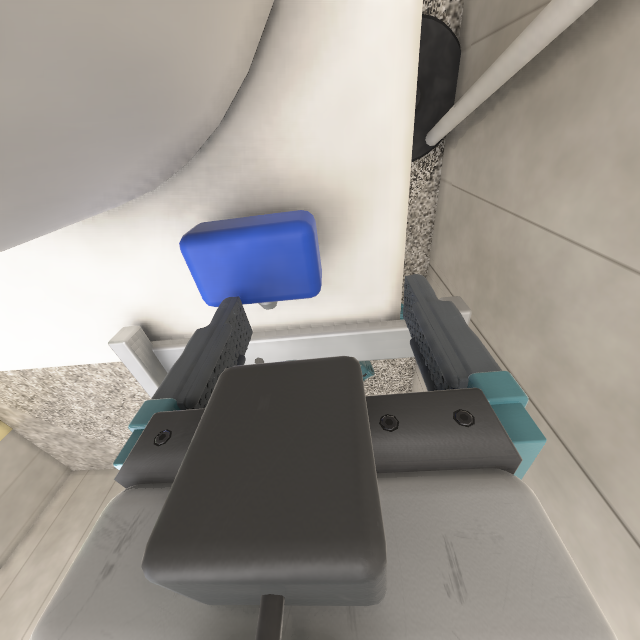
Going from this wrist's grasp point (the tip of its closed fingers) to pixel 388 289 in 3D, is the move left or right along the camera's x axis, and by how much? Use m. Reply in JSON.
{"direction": "right", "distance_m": 0.057}

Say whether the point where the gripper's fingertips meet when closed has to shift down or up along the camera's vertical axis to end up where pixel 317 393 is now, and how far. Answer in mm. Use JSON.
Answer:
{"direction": "down", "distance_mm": 22}

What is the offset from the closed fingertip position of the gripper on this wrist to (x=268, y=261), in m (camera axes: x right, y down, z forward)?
(-0.031, -0.025, -0.006)

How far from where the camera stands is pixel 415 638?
3.8 cm

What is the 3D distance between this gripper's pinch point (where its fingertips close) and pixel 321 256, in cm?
6.3

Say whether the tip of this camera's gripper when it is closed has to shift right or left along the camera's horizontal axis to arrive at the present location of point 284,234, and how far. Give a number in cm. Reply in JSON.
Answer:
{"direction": "left", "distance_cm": 2.1}

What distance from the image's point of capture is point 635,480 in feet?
1.117

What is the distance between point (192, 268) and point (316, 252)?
74 millimetres

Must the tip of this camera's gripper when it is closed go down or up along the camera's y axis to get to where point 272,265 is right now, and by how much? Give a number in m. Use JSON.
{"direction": "up", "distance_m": 0.023}

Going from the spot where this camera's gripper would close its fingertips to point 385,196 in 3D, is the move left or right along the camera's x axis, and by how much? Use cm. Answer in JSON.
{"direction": "right", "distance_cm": 4.3}

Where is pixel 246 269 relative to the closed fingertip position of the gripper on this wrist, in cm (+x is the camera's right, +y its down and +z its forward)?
(-4.5, -2.1, -0.3)

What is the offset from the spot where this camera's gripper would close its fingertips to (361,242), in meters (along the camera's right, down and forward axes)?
(0.030, -0.050, 0.040)

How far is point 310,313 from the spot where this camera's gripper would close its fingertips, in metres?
0.081

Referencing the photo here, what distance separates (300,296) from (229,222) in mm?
61

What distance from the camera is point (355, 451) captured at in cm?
3.9

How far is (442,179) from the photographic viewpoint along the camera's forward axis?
845 mm

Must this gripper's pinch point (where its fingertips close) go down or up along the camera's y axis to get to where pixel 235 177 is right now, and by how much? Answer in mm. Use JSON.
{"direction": "up", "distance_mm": 86}

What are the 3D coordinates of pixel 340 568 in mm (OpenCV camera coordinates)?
(2, 28, 30)

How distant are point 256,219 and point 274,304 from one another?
57 millimetres

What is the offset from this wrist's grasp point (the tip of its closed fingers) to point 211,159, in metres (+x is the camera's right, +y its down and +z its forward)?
(-0.071, -0.094, 0.010)
